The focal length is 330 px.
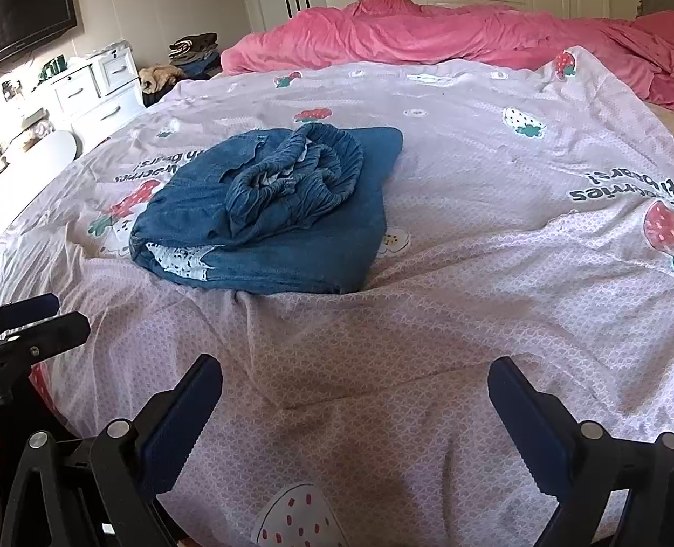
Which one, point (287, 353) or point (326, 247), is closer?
point (287, 353)

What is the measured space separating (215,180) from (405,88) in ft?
1.36

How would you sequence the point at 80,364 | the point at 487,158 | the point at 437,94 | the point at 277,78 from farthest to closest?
the point at 277,78 → the point at 437,94 → the point at 487,158 → the point at 80,364

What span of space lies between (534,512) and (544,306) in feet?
0.37

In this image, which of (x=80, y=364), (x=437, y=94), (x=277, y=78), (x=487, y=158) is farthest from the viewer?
(x=277, y=78)

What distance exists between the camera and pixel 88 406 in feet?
0.59

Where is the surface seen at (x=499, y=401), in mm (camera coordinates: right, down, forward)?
(53, 42, 93)

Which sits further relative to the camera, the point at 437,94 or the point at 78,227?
the point at 437,94

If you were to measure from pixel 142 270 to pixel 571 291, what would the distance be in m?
0.31

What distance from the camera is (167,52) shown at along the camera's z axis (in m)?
1.77

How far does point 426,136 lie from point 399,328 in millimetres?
267

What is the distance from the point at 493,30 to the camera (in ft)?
1.92

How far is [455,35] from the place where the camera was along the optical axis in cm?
61.8

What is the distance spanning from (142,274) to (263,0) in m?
3.62

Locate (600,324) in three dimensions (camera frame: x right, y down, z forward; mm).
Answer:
(151, 31, 145)

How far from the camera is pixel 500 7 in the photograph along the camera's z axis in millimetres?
897

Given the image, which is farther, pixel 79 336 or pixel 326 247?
pixel 326 247

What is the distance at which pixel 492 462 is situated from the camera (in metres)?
0.12

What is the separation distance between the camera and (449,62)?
1.773 feet

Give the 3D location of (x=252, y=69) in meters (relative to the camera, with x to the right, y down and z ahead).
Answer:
(-0.263, -0.607, 0.833)

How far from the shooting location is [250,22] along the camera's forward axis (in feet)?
8.73

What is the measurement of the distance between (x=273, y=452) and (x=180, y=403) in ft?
0.25

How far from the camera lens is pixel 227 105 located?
0.56m
